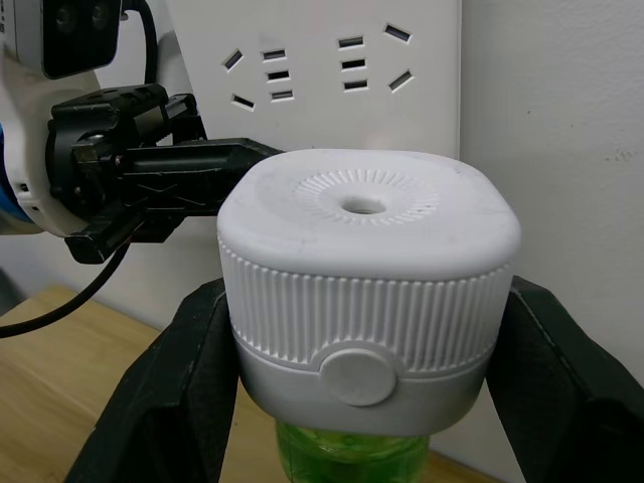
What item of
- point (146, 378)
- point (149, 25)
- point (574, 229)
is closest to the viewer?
point (146, 378)

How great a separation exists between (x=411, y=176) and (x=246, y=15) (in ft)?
0.24

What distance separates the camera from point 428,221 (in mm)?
69

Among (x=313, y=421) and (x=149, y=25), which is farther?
(x=149, y=25)

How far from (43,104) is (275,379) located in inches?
4.97

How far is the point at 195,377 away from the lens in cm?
6.2

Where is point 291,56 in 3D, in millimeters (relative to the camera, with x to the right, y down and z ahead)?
(-11, -58, 120)

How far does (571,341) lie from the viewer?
65 millimetres

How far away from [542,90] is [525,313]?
0.421ft

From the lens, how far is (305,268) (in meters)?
0.06

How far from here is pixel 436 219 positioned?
0.07 m

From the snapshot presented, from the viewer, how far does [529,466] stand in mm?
70

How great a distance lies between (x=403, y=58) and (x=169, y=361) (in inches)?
4.04

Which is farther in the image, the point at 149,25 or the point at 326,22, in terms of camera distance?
the point at 149,25

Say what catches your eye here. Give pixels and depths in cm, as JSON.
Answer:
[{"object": "green liquid bottle", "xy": [347, 447], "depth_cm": 8.2}]

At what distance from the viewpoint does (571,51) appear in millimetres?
150

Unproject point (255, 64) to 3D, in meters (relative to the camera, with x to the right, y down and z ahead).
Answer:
(-0.023, -0.057, 0.124)

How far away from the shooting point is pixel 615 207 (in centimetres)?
17.1
